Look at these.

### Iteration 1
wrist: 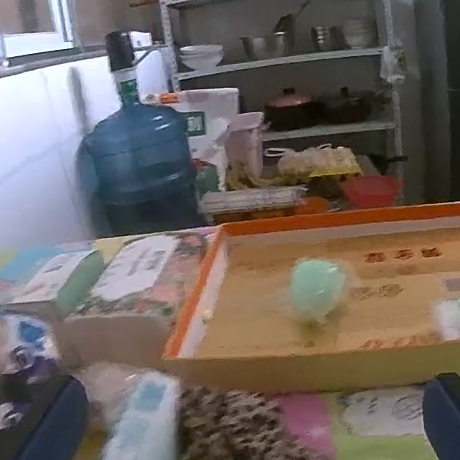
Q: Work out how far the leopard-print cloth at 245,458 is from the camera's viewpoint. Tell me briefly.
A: Depth: 23.3 cm.

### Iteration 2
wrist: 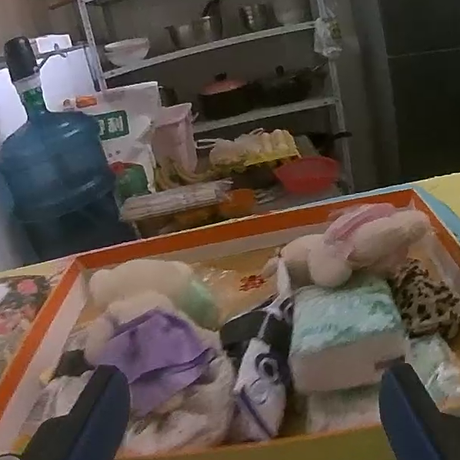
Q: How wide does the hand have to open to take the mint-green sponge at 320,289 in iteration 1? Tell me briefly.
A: Something like 4.4 cm.
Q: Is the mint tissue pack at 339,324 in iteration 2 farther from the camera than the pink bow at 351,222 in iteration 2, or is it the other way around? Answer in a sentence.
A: I'd go with the pink bow.
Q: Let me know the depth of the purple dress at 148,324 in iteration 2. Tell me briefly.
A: 23.4 cm.
